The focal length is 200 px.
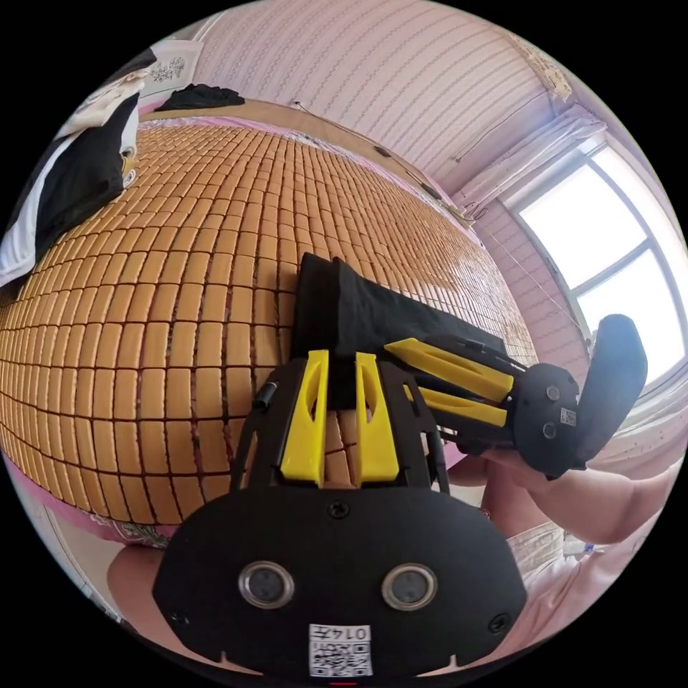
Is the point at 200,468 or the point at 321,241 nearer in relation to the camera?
the point at 200,468

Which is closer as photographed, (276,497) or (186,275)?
(276,497)

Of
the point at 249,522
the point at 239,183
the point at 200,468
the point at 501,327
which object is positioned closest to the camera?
the point at 249,522

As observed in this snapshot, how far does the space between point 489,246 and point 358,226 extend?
1.96 metres

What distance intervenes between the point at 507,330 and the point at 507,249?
1.46 metres

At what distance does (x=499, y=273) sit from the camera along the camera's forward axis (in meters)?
1.09

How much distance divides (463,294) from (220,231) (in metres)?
0.57

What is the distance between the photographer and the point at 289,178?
312mm

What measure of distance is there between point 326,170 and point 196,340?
54.8 centimetres

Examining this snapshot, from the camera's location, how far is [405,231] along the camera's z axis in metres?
0.48

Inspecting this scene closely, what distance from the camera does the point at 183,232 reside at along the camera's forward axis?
16.7cm

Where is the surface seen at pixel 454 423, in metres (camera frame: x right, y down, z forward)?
(0.076, 0.051, 0.127)

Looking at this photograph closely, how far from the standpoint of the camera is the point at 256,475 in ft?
0.19

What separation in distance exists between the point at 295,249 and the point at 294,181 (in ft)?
0.75

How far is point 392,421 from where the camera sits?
7.8 centimetres

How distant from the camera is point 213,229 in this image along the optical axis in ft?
0.62

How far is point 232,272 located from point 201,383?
121 millimetres

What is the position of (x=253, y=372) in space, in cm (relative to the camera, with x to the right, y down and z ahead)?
(-8.3, 1.9, 16.8)

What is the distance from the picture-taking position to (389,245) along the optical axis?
0.39 meters

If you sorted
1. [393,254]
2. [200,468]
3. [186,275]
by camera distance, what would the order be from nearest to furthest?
[200,468] < [186,275] < [393,254]

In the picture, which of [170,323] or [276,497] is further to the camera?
[170,323]

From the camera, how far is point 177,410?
4.84 inches

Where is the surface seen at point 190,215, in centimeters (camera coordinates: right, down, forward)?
(-21.0, -18.3, 18.3)
